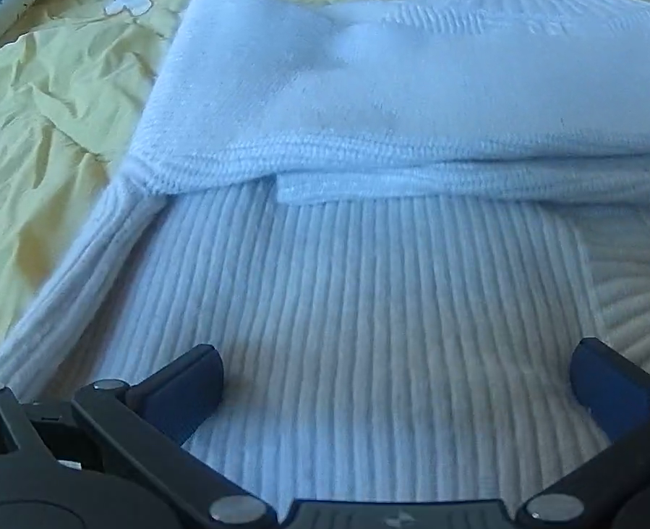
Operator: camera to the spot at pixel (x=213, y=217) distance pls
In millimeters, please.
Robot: It's about 189 mm away.
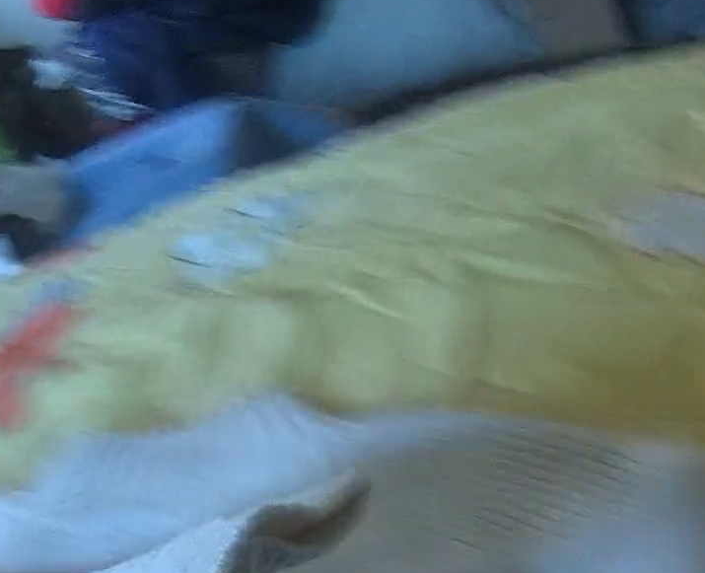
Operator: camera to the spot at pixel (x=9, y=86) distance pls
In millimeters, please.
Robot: It's about 2238 mm away.
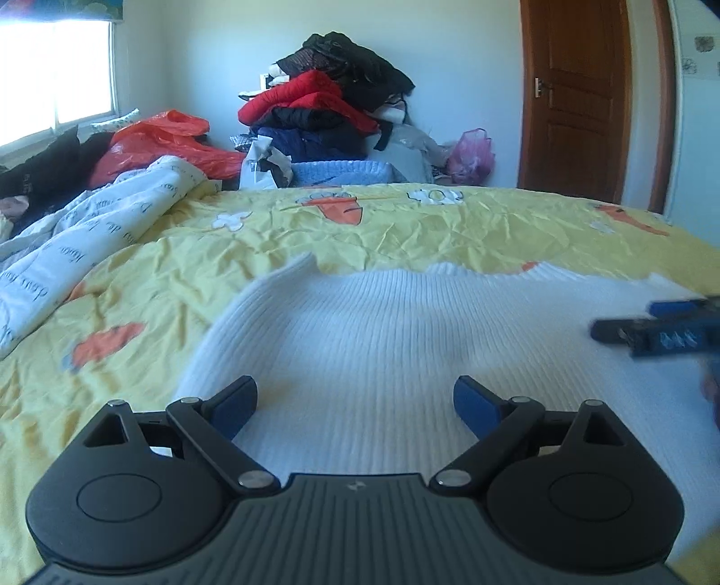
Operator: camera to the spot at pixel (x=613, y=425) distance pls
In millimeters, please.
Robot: It's about 70 mm away.
